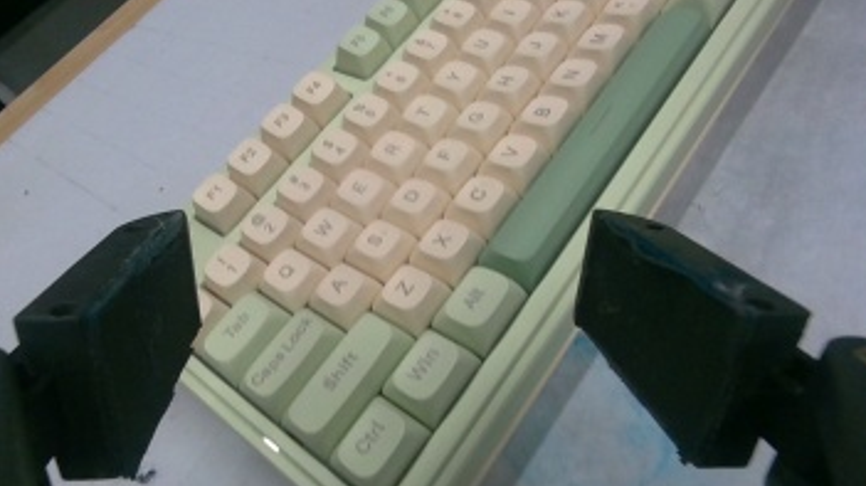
i need the depth for the Ctrl key @ (383,442)
Round it.
Answer:
13 cm
i wonder if the Ctrl key @ (383,442) is wider than 4 cm
Answer:
Nope
